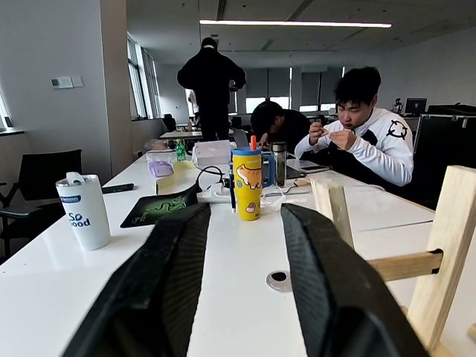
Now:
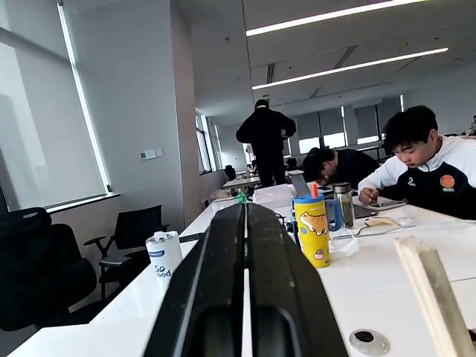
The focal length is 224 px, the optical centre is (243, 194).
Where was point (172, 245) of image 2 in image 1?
[90, 190]
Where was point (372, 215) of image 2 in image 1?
[301, 176]
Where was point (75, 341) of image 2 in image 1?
out of view
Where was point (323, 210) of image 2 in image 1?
[259, 164]
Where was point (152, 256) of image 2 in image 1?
[64, 201]
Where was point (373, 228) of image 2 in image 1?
[300, 188]
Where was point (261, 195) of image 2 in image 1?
[202, 149]
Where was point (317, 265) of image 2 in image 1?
[248, 217]
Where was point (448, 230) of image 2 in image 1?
[357, 192]
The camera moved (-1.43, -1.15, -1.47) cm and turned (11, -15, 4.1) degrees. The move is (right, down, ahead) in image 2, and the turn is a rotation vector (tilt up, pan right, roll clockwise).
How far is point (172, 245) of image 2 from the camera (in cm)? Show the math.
Match in image 1: (90, 190)
Lens distortion: small
Without the rotation = (90, 190) rotated by (-11, 15, -4.1) degrees = (164, 239)
Shift in x = 164 - 172 = -8 px, too small to triangulate
Depth by eye: about 60.5 cm
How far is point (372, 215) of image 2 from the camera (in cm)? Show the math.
Match in image 1: (301, 176)
Lens distortion: small
Without the rotation = (301, 176) rotated by (-11, 15, -4.1) degrees = (370, 213)
Shift in x = 370 - 372 = -2 px, too small to triangulate
Depth by eye: about 98.7 cm
